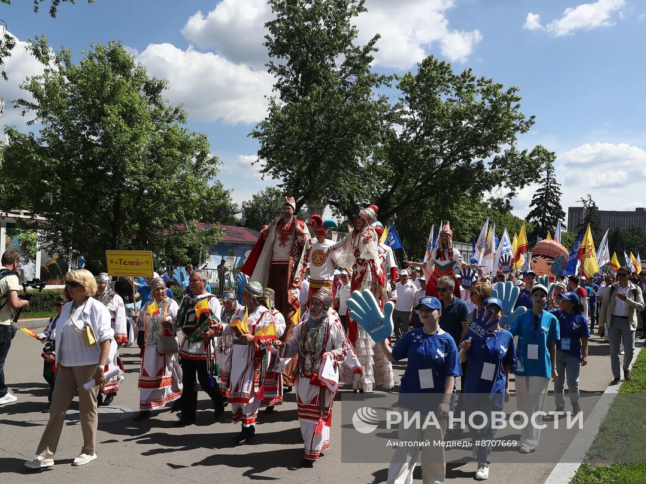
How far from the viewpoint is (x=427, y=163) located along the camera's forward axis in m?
30.1

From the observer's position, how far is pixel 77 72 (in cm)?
2097

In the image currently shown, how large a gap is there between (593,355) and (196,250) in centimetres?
1867

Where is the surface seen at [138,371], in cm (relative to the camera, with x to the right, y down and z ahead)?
(-334, 234, 1053)

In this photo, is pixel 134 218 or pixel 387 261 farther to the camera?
pixel 134 218

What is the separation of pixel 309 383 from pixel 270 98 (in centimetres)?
2171

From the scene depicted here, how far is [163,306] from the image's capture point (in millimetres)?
7280

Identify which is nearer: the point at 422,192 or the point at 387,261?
the point at 387,261

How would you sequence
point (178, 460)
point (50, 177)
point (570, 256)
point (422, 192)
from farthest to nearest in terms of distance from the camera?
point (422, 192) → point (50, 177) → point (570, 256) → point (178, 460)

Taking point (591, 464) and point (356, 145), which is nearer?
point (591, 464)

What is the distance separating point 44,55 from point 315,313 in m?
17.1

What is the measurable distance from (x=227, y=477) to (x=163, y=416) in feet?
8.15

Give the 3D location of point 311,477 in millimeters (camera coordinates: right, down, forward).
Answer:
(-107, 2125, 5200)

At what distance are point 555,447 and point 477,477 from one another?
1.53 m

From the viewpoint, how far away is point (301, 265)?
835 cm

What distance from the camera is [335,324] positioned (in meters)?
5.75

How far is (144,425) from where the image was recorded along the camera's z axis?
6.93m

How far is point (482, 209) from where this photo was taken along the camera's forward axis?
49423 mm

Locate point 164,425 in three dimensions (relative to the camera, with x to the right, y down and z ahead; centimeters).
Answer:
(-189, 219, 694)

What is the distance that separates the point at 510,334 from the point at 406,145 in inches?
1033

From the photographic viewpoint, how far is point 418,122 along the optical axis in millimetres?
30703

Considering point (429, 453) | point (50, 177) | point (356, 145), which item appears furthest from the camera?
point (356, 145)

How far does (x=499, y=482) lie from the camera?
512 centimetres
